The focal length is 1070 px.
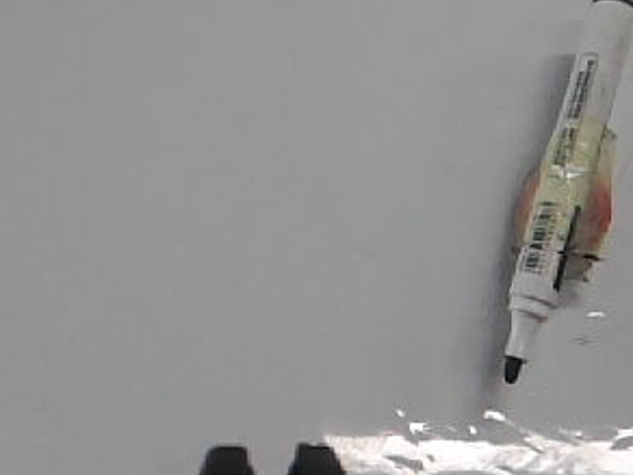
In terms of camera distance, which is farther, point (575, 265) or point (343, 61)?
point (343, 61)

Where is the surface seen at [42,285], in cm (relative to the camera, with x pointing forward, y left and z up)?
(34.8, 9.0, -1.6)

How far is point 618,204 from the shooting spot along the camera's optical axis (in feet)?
1.212

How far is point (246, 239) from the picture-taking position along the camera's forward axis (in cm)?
35.7

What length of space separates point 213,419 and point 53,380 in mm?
53

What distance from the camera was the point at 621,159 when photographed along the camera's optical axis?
0.375 m

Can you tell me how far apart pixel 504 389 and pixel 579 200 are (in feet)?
0.214

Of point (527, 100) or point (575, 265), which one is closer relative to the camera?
point (575, 265)

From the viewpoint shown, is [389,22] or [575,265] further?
[389,22]

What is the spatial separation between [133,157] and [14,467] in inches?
4.27

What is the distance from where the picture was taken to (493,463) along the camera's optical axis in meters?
0.343

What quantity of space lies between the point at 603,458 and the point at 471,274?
7.1cm

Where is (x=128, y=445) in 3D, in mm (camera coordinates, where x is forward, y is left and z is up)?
(336, 59, -66)

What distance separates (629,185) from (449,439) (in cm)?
10.8

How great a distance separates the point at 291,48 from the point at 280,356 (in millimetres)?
110

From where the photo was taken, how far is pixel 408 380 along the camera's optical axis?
0.348m

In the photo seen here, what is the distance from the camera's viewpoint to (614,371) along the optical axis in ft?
1.160

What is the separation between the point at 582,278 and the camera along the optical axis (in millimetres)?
358

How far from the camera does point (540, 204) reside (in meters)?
0.343

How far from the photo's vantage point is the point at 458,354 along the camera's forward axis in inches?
13.83

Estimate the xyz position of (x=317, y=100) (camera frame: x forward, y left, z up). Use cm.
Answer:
(37.2, 0.0, 4.8)
